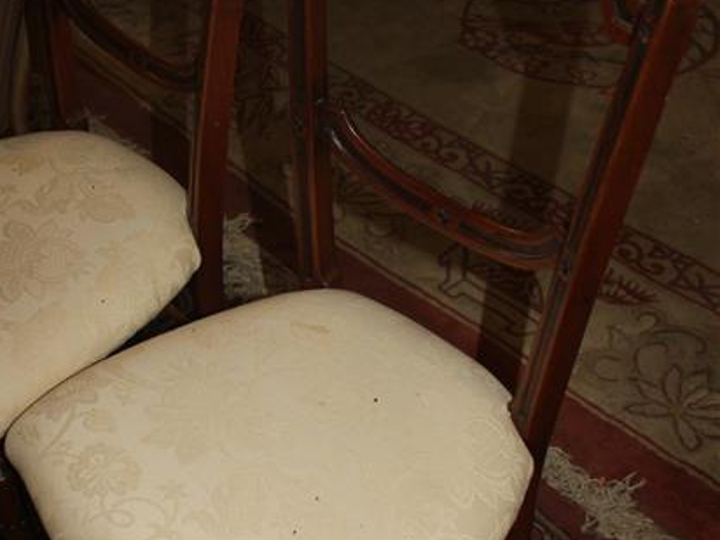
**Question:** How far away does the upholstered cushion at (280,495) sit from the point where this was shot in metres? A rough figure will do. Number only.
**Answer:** 1.5

